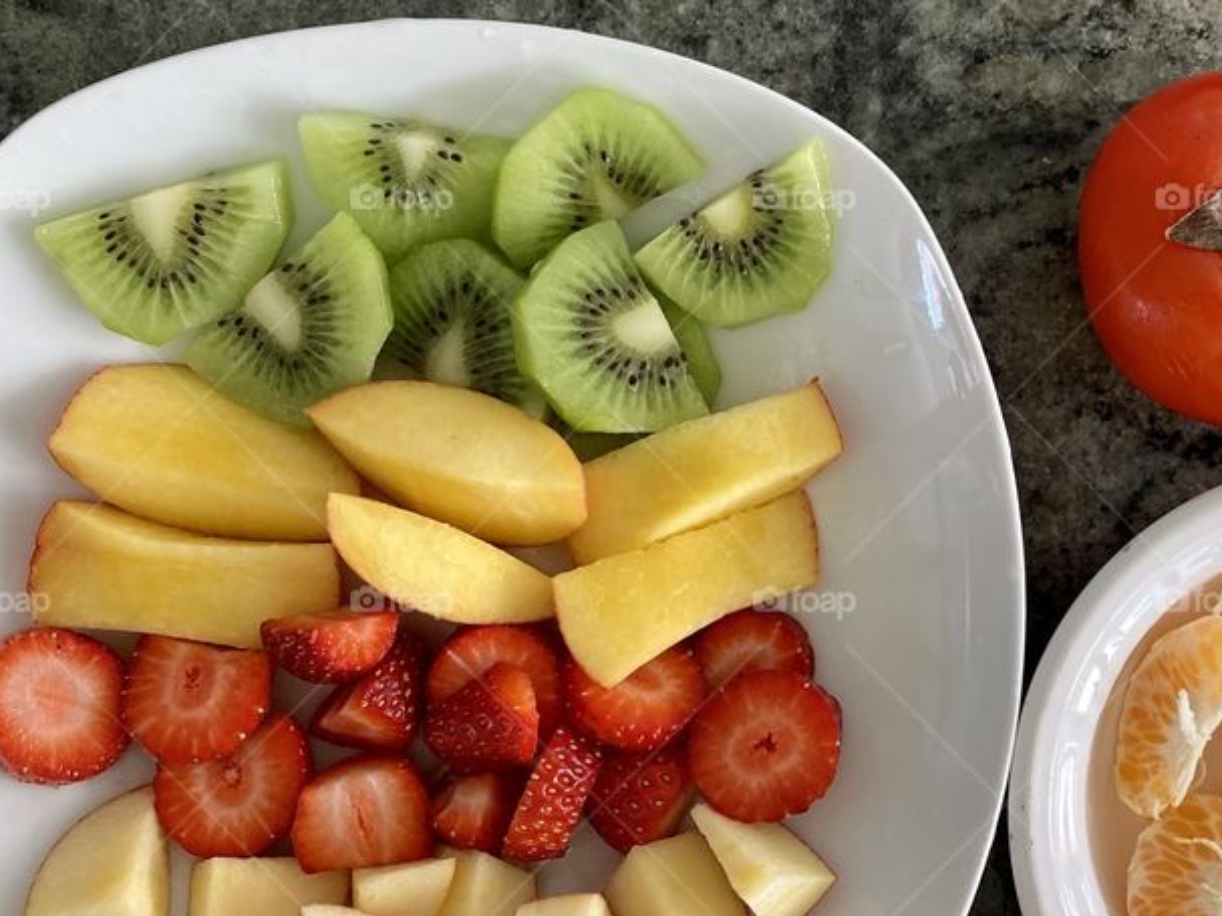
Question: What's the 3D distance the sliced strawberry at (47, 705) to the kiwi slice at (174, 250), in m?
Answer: 0.093m

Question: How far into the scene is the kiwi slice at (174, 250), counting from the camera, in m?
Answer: 0.410m

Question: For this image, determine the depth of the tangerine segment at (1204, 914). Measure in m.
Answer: 0.405m

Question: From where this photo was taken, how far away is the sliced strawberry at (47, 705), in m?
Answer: 0.411m

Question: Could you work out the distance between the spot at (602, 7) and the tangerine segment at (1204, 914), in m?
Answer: 0.227m

